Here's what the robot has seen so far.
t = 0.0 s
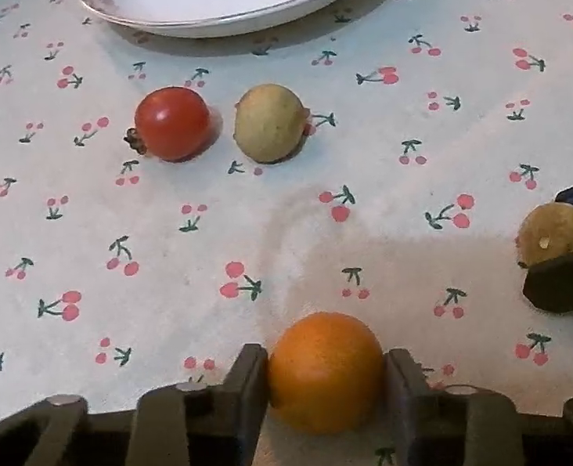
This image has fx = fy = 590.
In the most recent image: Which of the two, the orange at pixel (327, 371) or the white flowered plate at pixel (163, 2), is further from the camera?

the white flowered plate

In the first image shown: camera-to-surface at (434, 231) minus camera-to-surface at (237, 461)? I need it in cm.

roughly 8.6 centimetres

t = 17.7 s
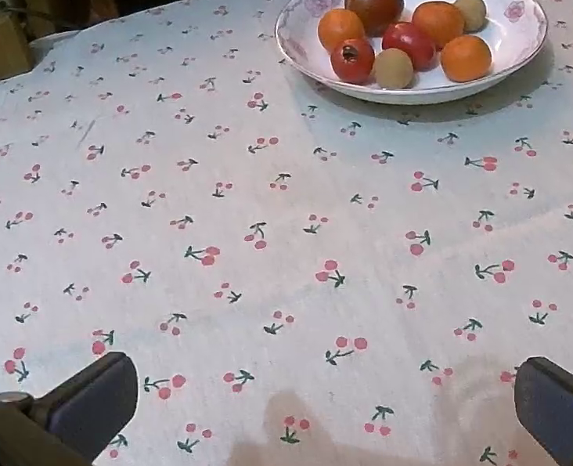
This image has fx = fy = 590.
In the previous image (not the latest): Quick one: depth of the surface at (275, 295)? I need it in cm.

roughly 19.1 centimetres

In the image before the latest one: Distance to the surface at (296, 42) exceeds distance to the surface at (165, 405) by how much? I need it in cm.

roughly 16.1 centimetres

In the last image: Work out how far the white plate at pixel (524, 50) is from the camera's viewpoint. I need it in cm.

roughly 33.8 centimetres

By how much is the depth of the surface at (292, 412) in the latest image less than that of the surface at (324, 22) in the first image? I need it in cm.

3.9 centimetres

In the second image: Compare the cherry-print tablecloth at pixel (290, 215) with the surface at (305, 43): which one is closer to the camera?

the cherry-print tablecloth at pixel (290, 215)

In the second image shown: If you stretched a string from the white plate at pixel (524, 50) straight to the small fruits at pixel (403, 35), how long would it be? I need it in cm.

roughly 7.9 centimetres

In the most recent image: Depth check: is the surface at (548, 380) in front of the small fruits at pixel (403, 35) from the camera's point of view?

yes

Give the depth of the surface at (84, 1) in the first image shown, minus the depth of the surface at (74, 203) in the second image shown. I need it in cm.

-8.4 centimetres

